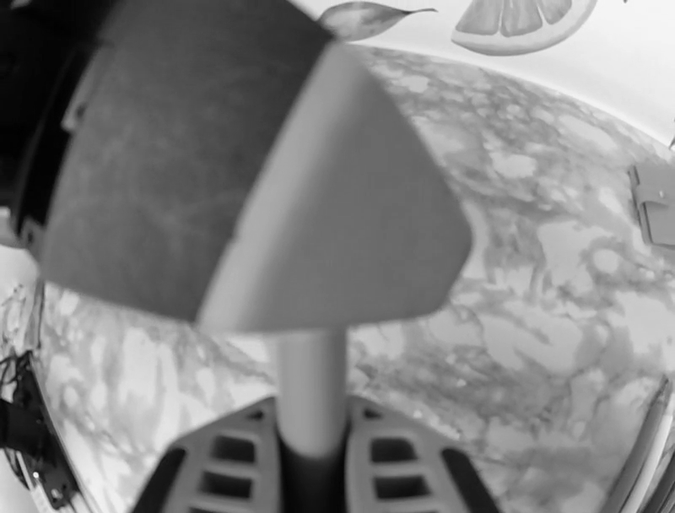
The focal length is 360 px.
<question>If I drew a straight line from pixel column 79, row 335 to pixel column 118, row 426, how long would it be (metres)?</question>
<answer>0.139 metres</answer>
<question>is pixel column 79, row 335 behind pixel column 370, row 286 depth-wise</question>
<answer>yes</answer>
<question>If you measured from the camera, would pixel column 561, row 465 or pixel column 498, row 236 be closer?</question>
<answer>pixel column 561, row 465</answer>
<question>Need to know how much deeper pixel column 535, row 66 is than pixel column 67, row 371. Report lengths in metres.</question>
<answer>0.055 metres</answer>
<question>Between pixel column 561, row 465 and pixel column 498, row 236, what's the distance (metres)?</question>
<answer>0.196 metres</answer>
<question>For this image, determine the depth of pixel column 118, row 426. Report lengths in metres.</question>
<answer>0.257 metres</answer>
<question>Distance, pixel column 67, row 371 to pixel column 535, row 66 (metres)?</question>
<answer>0.719 metres</answer>
